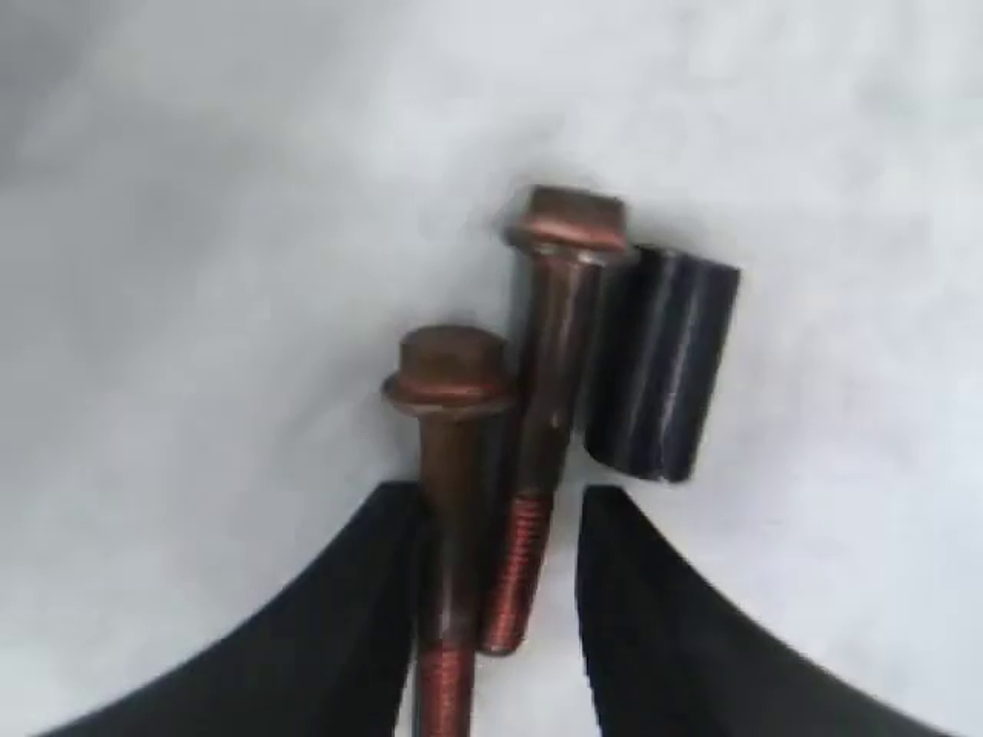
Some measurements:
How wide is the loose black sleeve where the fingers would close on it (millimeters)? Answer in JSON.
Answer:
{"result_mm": 16}
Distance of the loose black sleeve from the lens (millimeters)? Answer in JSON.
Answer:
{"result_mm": 105}
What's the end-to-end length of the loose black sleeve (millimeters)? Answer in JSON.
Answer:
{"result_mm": 32}
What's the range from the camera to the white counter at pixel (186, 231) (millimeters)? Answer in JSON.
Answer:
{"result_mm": 97}
